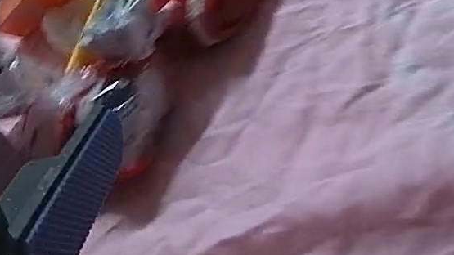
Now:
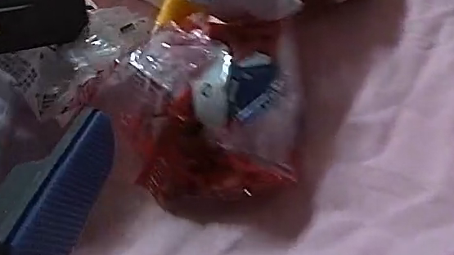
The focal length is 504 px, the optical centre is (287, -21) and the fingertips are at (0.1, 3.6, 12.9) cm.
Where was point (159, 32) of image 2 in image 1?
[67, 74]
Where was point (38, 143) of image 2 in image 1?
out of view
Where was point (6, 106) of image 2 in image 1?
out of view
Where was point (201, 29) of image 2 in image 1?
[96, 71]
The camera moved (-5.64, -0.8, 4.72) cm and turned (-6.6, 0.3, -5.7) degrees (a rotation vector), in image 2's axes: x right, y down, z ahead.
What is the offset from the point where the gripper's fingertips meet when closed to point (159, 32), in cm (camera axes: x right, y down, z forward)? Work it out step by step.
Same point in image 1: (67, 74)
Lens distortion: too large to triangulate
Estimated depth ≈ 15.3 cm
Right of the camera = (x - centre x) * depth / focal length = (159 - 287) * 15.3 / 504 = -3.9 cm
Down from the camera = (y - centre y) * depth / focal length = (32 - (-21)) * 15.3 / 504 = 1.6 cm
Offset = (right, down, depth) - fingertips = (-3.9, 1.6, 15.3) - (0.1, 3.6, 12.9) = (-4.0, -2.0, 2.4) cm
Between the fingers? no
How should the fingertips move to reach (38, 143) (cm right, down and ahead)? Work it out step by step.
Same point in image 1: out of view, so can't triangulate
Estimated depth ≈ 13.6 cm
Right of the camera ≈ -7.7 cm
Down from the camera ≈ 5.1 cm
Offset = (right, down, depth) - fingertips = (-7.7, 5.1, 13.6) - (0.1, 3.6, 12.9) = (-7.8, 1.5, 0.7) cm
Between the fingers? no
